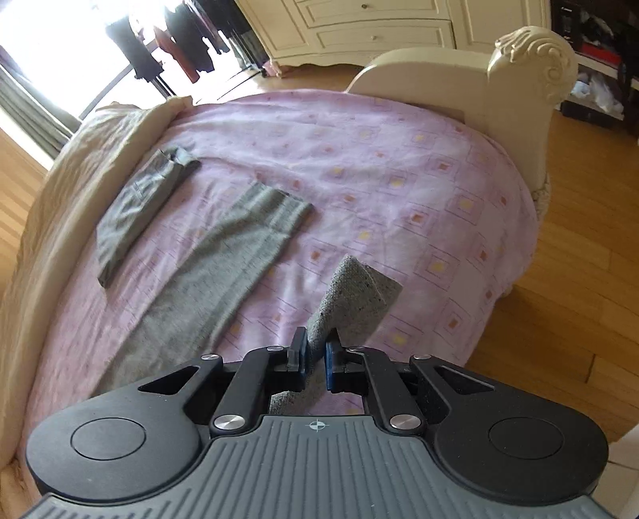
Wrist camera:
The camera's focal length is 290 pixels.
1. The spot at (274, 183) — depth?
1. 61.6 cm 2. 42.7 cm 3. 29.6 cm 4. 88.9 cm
2
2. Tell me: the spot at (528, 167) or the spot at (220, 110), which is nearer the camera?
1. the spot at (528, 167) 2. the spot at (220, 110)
1
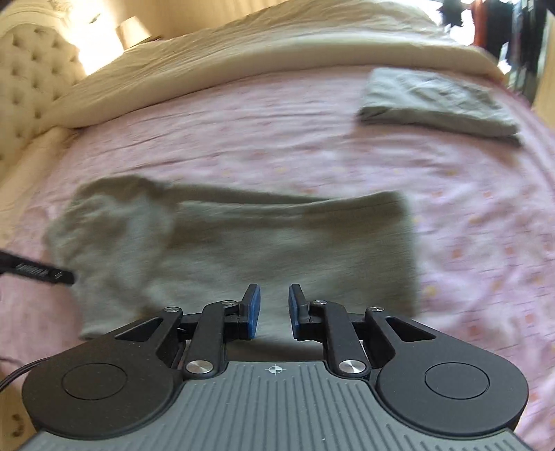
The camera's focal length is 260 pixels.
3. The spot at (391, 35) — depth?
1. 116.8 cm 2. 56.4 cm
2
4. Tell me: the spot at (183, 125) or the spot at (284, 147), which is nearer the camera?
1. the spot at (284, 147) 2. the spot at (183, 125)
1
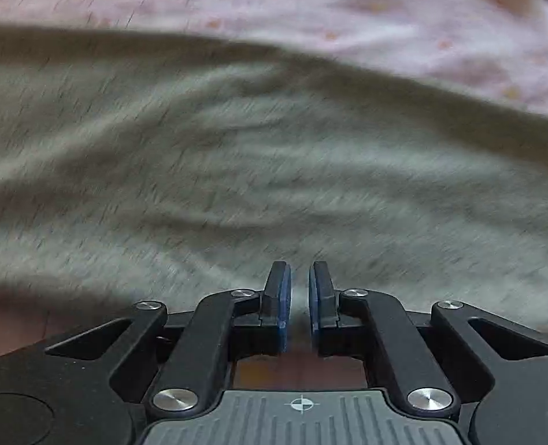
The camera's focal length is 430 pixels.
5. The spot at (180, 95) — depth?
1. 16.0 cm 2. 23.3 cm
2
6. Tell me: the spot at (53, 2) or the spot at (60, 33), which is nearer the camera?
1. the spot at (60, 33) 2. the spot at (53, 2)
1
